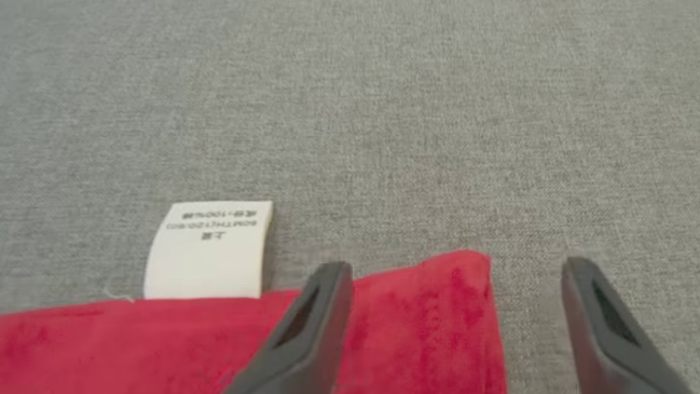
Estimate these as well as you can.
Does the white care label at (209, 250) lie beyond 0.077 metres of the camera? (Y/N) Y
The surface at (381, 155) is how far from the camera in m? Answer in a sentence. The camera is separated from the surface at (381, 155) by 0.167 metres.
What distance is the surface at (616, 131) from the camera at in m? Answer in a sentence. Along the camera's viewing axis, the surface at (616, 131) is 0.166 metres out.
